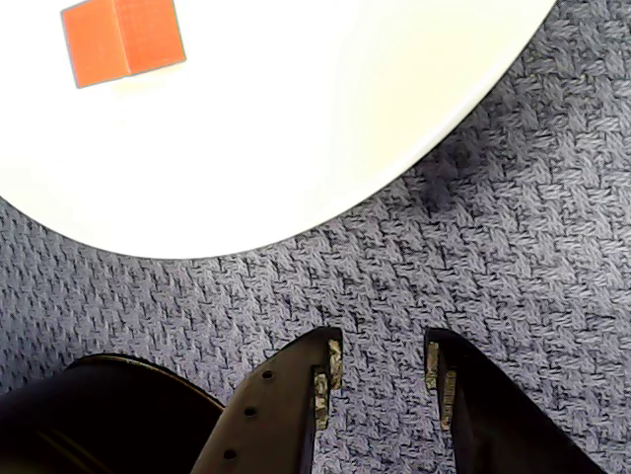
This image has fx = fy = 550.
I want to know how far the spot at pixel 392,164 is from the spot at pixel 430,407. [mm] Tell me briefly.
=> I get 75 mm.
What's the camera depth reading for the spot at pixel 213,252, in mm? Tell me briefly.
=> Roughly 121 mm.
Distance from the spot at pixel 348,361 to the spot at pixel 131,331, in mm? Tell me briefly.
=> Best guess: 93 mm.
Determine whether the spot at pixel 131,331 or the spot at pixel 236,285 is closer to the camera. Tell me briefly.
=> The spot at pixel 236,285 is nearer the lens.
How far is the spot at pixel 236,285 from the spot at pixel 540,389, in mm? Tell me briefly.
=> About 93 mm apart.
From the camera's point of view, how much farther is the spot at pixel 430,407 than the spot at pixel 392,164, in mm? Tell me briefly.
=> Depth difference is 40 mm.
